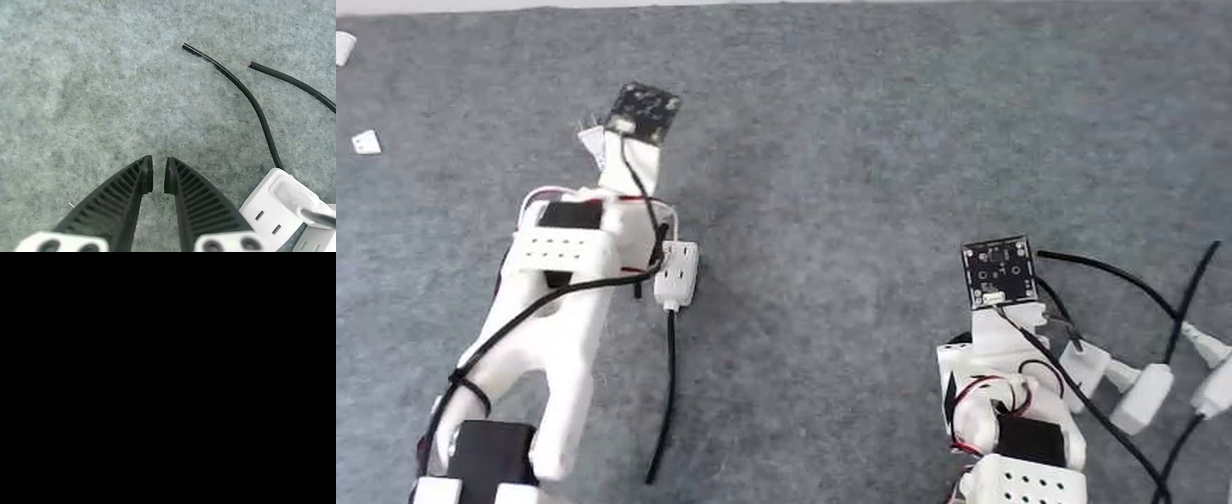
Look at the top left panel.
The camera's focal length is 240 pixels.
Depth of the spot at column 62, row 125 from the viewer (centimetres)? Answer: 15.5 cm
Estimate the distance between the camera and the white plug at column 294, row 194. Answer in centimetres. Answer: 14.7 cm
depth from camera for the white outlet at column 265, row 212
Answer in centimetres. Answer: 15.5 cm
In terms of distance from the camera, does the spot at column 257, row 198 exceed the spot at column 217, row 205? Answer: yes
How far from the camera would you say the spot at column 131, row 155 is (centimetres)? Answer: 16.0 cm
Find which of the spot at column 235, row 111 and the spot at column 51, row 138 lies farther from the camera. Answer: the spot at column 235, row 111
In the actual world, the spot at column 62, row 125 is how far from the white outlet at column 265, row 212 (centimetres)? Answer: 14.4 cm
